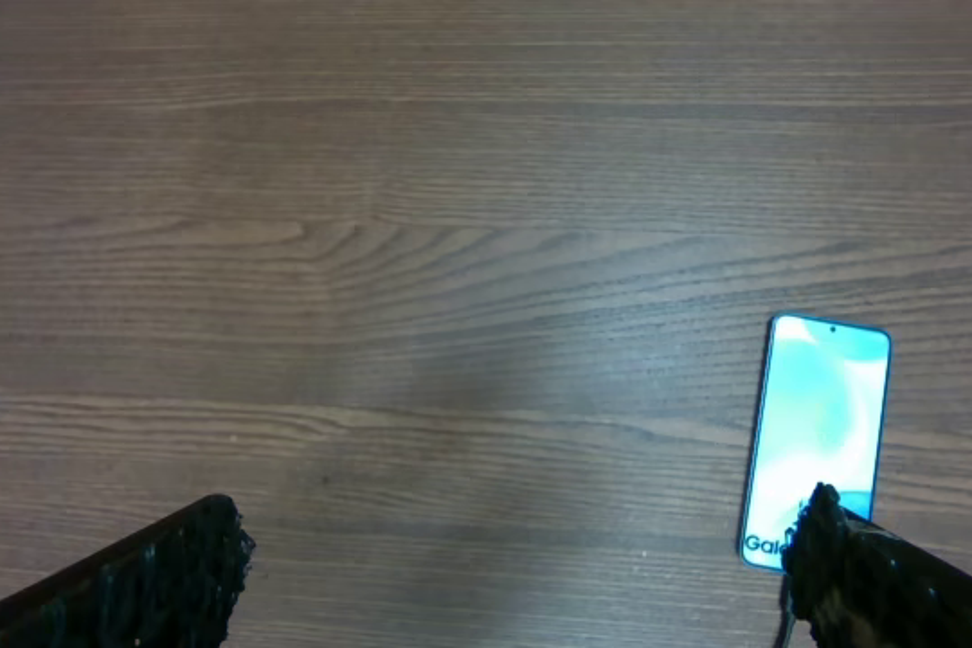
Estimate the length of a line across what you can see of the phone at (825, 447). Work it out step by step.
True size ≈ 7.5 cm
Endpoints: (756, 438), (877, 455)
Apparent size = √((877 - 756)² + (455 - 438)²) = 122 px
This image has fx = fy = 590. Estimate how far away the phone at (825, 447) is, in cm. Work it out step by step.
Distance from the camera = focal length · true size / apparent size = 590 · 7.5 / 122 = 36.3 cm
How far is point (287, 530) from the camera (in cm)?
37.0
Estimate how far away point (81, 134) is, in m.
0.406
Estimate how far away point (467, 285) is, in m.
0.385
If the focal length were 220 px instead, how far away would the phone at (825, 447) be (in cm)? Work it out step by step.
Distance from the camera = focal length · true size / apparent size = 220 · 7.5 / 122 = 13.5 cm
